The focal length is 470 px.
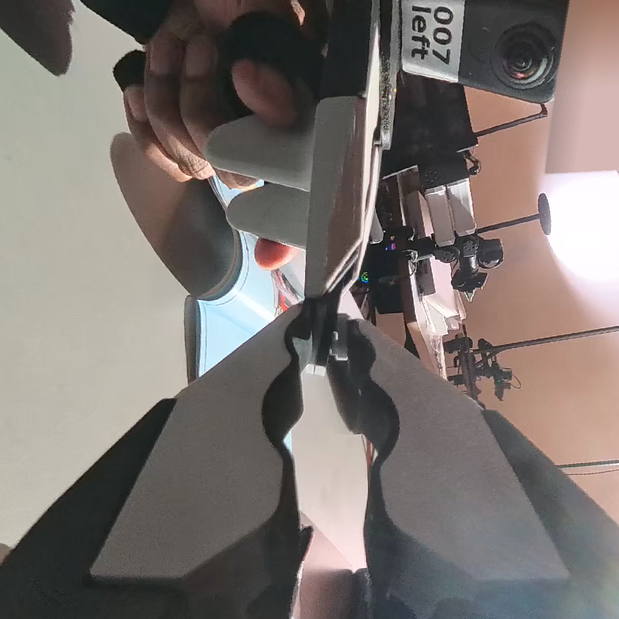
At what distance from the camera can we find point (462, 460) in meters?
0.080

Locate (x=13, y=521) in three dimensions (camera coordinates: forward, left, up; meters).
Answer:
(0.152, 0.096, -0.070)

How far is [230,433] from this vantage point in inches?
3.41

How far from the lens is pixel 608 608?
0.055 metres

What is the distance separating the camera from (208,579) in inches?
2.42

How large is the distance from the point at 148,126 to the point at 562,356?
4329 millimetres

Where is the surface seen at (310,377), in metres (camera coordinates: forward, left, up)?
(0.437, -0.002, -0.069)

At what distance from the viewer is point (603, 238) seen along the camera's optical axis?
14.319 ft

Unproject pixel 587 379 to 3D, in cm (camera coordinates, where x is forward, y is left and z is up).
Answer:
(370.1, -232.4, -60.7)

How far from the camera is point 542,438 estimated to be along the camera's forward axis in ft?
11.904

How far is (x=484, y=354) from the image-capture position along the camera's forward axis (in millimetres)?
3253

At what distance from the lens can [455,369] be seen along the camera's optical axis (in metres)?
3.688

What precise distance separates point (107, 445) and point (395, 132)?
51.29 inches

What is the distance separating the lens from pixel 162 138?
22.1cm

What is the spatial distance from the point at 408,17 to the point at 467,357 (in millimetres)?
3233
